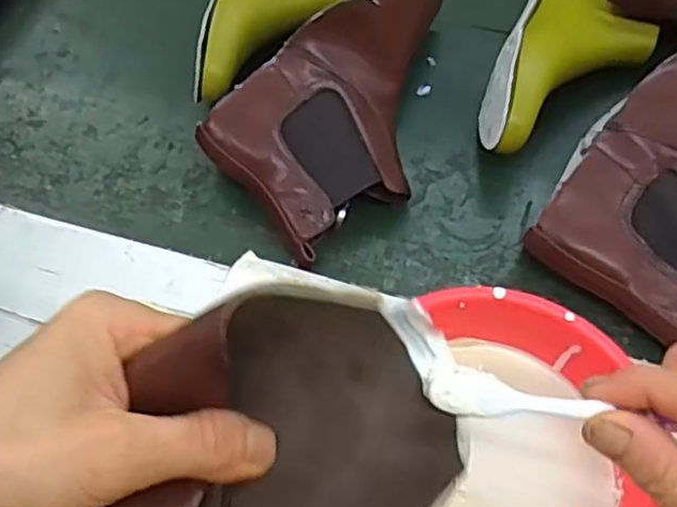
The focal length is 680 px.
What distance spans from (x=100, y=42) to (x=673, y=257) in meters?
0.57

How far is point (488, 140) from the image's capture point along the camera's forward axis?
0.56 meters

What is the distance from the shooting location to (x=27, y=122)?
64.4cm

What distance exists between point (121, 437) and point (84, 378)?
0.086 feet

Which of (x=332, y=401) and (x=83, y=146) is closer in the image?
(x=332, y=401)

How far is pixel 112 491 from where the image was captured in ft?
0.72

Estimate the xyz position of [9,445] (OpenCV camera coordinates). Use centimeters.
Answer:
(-10.2, 5.9, 20.9)

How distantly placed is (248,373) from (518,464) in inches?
9.48

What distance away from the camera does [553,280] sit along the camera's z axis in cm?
54.2

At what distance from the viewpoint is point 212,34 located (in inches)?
23.08

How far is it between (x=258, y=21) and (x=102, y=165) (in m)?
0.19

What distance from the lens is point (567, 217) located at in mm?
519

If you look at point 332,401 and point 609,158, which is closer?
point 332,401

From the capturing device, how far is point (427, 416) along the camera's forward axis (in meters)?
0.26

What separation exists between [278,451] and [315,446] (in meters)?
0.01

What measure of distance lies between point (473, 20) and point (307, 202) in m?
0.28

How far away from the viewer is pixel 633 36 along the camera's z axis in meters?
0.61

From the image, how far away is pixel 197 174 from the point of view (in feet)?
2.00

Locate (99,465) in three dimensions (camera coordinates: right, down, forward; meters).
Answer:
(-0.077, 0.068, 0.217)

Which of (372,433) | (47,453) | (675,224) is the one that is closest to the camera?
(47,453)

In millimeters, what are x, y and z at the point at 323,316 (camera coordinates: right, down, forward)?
(-6, 24, 260)

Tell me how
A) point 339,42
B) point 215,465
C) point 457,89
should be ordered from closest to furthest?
point 215,465 < point 339,42 < point 457,89
